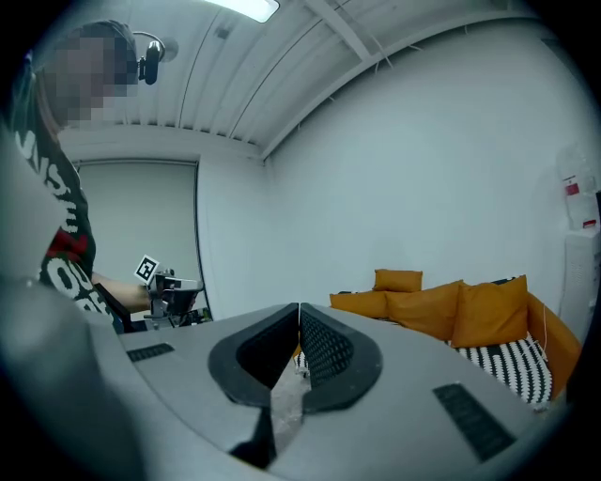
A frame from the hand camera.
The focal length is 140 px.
Measure how far the surface at x=177, y=212 and the surface at x=252, y=171 are from each other.
A. 0.74 meters
B. 0.38 meters
C. 1.05 meters
D. 0.53 meters
C
Do you think the surface at x=331, y=193 or the surface at x=252, y=171 is closer to the camera?
A. the surface at x=331, y=193
B. the surface at x=252, y=171
A
Between the surface at x=331, y=193 and the surface at x=214, y=138, how far is it?
A. 5.56 meters
B. 0.79 meters
C. 1.52 meters
D. 2.90 meters
C
Quick one: depth of the surface at x=240, y=152?
A. 3.00 meters
B. 1.56 meters
B
What's the depth of the surface at x=177, y=212 in this frame?
A. 0.54 meters
B. 0.11 meters
C. 0.25 meters
D. 1.18 meters
D
Which object, the surface at x=406, y=271 or the surface at x=214, y=138, has more distance to the camera?
A. the surface at x=214, y=138
B. the surface at x=406, y=271
A
